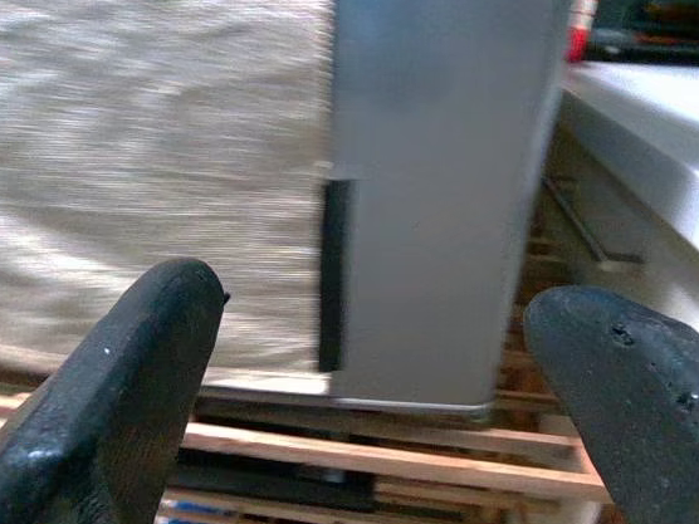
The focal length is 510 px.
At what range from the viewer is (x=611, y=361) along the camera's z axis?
7.5cm

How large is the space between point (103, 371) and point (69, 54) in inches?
9.06

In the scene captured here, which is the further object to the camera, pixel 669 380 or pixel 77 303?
pixel 77 303

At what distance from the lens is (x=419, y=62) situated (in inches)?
9.23

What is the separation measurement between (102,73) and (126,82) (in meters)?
0.012

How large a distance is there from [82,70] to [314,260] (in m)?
0.148

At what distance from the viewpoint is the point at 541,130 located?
25.0 centimetres

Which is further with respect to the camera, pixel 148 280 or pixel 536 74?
pixel 536 74

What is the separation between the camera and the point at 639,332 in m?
0.071

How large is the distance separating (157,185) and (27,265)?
10.3 cm

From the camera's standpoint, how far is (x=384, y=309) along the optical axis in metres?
0.299

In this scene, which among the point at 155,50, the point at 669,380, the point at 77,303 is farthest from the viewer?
the point at 77,303

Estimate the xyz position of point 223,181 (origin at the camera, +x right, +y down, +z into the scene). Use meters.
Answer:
(-0.065, -0.041, 0.259)

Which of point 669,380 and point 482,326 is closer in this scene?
point 669,380

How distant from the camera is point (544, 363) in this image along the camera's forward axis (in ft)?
0.324

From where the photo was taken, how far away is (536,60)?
235 mm

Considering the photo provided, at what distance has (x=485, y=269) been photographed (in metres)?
0.287

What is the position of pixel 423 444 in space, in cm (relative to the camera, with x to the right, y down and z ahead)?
(5.1, 12.7, 35.8)

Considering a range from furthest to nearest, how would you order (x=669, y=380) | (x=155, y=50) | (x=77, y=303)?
(x=77, y=303) → (x=155, y=50) → (x=669, y=380)

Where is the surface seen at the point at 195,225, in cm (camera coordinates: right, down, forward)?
(-8.3, -2.0, 27.2)

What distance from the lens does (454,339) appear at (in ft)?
1.016

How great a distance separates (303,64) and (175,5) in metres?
0.061

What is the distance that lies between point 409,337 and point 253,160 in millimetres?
139
